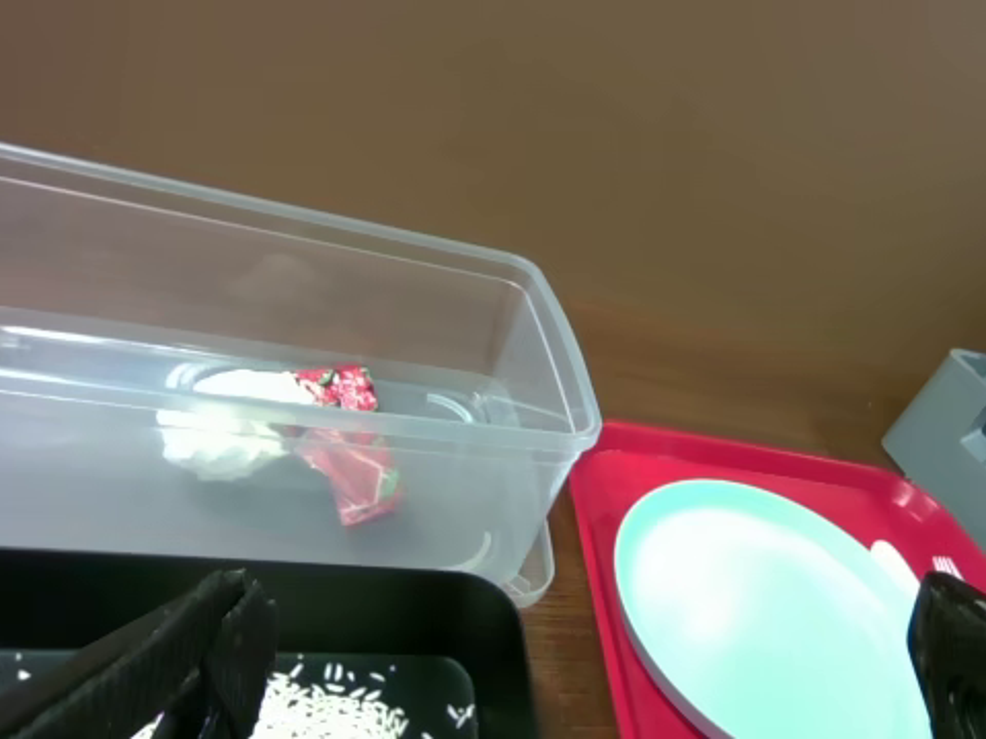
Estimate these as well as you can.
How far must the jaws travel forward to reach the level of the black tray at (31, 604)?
0.092 m

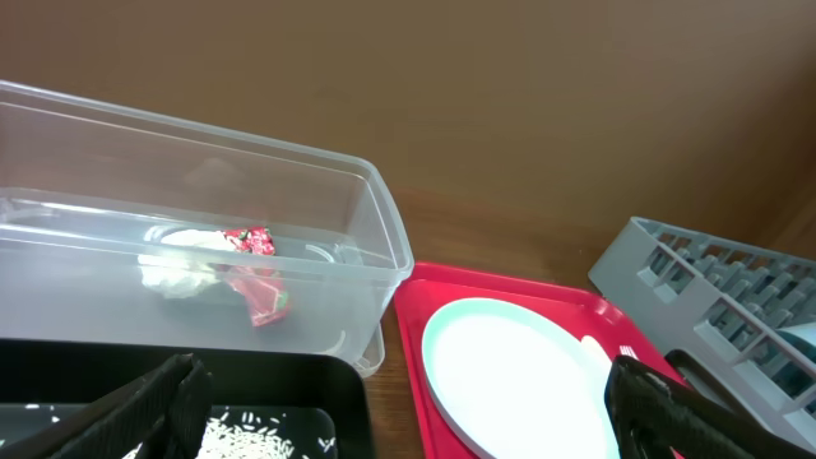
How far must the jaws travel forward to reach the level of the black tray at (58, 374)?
0.092 m

